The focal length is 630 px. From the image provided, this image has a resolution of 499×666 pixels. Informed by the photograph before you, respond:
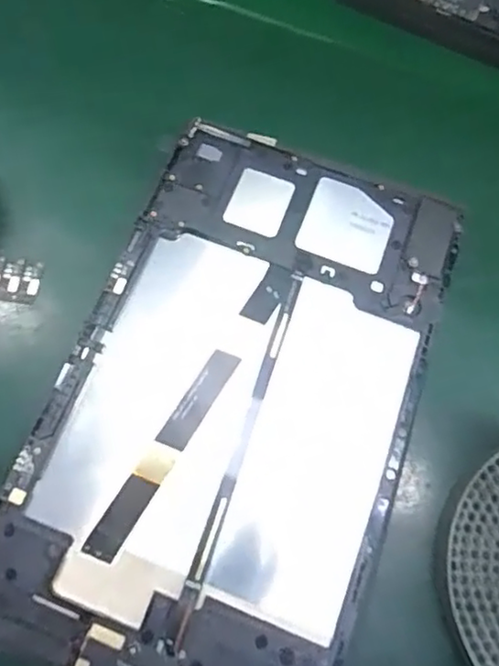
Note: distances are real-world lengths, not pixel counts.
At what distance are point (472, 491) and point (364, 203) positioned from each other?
139 mm

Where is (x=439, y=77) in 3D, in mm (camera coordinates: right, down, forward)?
(115, -154, 353)

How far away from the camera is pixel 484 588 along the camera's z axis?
28.5 centimetres

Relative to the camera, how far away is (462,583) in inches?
11.22

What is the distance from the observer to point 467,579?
28.5 centimetres

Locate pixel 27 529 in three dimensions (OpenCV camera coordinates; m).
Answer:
(-0.088, 0.075, 0.276)

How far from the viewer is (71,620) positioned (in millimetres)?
269

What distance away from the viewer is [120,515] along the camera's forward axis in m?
0.28

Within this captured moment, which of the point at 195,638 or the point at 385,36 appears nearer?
the point at 195,638

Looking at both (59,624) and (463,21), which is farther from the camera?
(463,21)

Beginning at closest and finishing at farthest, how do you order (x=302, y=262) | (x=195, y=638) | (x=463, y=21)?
1. (x=195, y=638)
2. (x=302, y=262)
3. (x=463, y=21)

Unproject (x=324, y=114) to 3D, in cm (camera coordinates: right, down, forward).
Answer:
(4.6, -13.4, 36.5)

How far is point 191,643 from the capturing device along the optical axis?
0.27 metres

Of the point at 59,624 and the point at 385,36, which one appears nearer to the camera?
the point at 59,624

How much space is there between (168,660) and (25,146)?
0.852 ft

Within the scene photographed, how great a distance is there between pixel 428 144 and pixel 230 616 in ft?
0.85

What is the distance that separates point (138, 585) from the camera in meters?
0.27

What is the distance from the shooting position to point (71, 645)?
10.51 inches

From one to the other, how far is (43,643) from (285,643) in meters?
0.09

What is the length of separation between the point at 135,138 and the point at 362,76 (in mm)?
141

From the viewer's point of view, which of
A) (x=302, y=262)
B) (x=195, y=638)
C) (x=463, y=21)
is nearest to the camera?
(x=195, y=638)

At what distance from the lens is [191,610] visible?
26.7 centimetres

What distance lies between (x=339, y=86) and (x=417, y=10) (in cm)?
6.5
